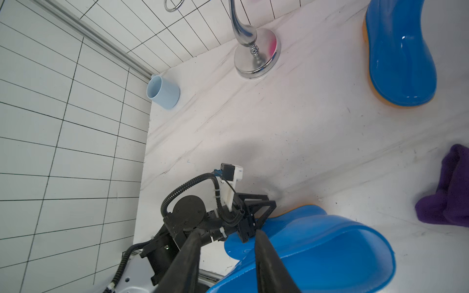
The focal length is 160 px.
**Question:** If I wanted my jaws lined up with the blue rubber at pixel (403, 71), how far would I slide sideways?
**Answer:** Approximately 0.320 metres right.

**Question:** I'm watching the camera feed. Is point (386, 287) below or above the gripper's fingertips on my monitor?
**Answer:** Point (386, 287) appears below the gripper's fingertips in the picture.

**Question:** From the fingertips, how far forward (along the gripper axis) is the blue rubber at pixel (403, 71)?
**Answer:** I'd say 0.270 metres.

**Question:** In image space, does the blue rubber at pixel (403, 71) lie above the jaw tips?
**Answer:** Yes.

